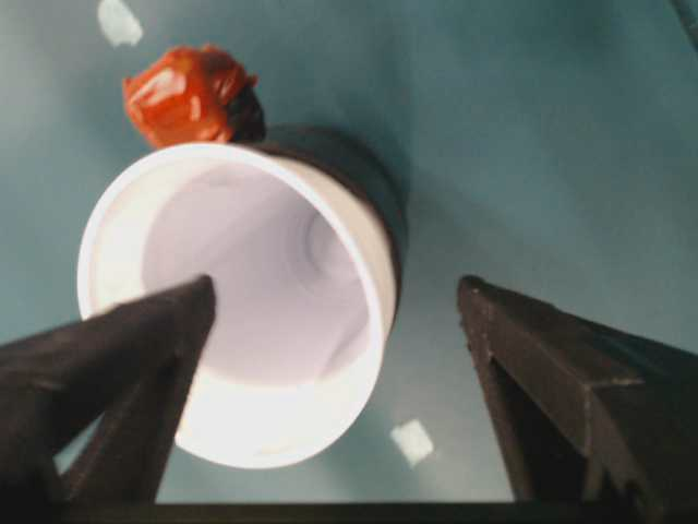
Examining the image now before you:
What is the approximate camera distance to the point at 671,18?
0.207m

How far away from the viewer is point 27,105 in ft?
0.787

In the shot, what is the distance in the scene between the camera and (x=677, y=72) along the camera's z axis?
21.2 centimetres

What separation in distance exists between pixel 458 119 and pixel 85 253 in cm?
12.5

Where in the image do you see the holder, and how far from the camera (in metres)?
(376,186), 0.195 metres

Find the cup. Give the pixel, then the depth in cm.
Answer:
(273, 273), 22.0 cm

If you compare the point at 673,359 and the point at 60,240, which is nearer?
the point at 673,359

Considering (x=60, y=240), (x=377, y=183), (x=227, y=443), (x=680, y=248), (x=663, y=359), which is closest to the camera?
(x=663, y=359)

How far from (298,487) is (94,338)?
0.210m

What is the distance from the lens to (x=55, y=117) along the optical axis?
0.240 meters

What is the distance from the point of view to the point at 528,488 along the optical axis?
0.320 ft

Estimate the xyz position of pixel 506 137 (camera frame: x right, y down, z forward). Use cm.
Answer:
(4.7, -5.2, 22.4)

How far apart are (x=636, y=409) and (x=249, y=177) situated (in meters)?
0.144

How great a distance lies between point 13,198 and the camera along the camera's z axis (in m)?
0.252

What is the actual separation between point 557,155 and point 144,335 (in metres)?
0.171

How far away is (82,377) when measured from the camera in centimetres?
7.2

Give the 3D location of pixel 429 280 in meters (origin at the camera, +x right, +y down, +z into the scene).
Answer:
(0.023, -0.005, 0.243)

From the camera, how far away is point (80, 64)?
0.766ft
